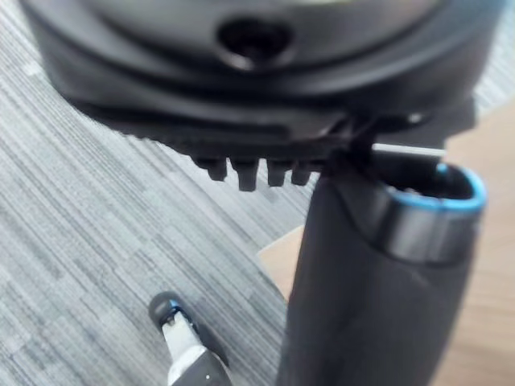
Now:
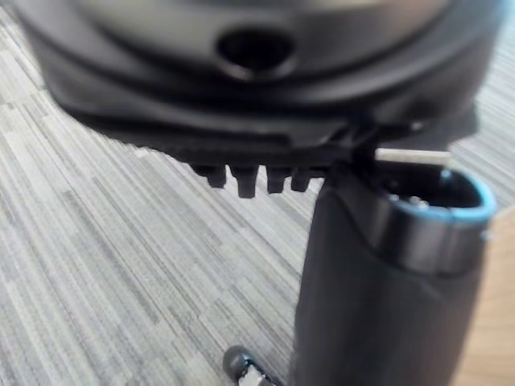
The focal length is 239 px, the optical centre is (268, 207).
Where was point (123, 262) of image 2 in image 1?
[11, 208]
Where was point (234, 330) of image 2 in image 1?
[158, 282]
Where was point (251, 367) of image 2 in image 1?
[178, 314]
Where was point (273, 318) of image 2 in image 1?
[203, 268]
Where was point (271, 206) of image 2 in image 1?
hidden
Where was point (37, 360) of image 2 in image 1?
out of view
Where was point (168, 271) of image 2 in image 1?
[73, 219]
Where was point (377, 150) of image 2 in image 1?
moved
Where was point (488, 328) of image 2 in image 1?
hidden
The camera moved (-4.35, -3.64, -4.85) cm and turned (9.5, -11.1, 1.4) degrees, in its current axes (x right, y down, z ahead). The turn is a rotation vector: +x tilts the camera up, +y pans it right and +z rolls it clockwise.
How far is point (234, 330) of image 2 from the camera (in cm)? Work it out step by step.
Match in image 1: (158, 282)
Lens distortion: small
Corrected for the turn = (158, 282) rotated by (-9.5, 11.1, -1.4) degrees = (207, 324)
Parallax in x = 207 - 234 = -27 px
Pixels from centre = 207 - 268 = -61 px
Depth = (focal length * move right - pixels from centre * move ahead) / parallax = (239 * (-4.35) - (-61) * (-4.85)) / (-27) = (-1039.65 - 295.85) / (-27) = -1335.5 / (-27) = 49.5 cm
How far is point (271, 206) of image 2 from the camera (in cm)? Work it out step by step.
Match in image 1: hidden, so can't triangulate
Estimated depth ≈ 66.2 cm
